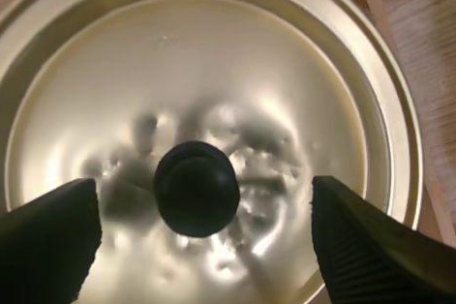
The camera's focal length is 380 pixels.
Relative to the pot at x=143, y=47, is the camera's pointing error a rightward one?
yes
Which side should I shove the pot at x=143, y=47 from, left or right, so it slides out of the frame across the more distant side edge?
left
